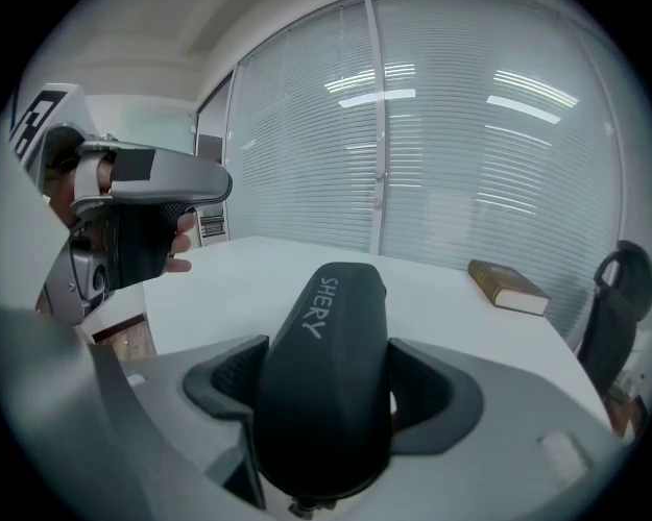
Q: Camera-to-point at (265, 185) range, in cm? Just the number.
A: 77.4
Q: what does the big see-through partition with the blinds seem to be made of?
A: it looks like it's made of glass, since it reflects the ceiling lights.
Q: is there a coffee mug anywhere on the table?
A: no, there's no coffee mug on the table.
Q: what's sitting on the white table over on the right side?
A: a thick book with a brownish cover is lying on the table.
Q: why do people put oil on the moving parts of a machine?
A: oil cuts down friction so the parts move smoothly and wear out more slowly.
